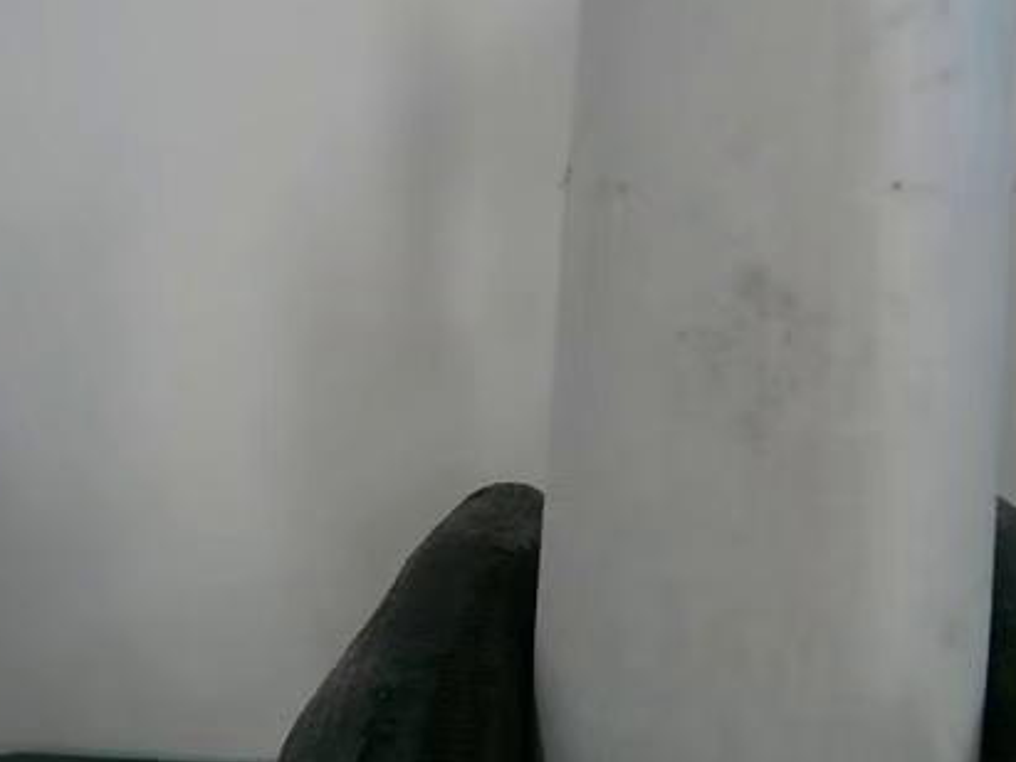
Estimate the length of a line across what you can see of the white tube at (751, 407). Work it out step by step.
Actual span ≈ 2.7 cm
Edge pixels: (558, 397), (997, 421)
Span in pixels = √((997 - 558)² + (421 - 397)²) = 440 px
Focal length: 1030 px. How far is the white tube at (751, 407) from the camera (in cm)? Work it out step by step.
Distance = focal length × actual span / span in pixels = 1030 × 2.7 / 440 = 6.3 cm
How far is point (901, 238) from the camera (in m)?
0.059
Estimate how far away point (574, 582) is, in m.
0.065
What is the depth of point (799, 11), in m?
0.059
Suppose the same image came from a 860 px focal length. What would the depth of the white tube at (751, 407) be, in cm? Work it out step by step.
Distance = focal length × actual span / span in pixels = 860 × 2.7 / 440 = 5.3 cm
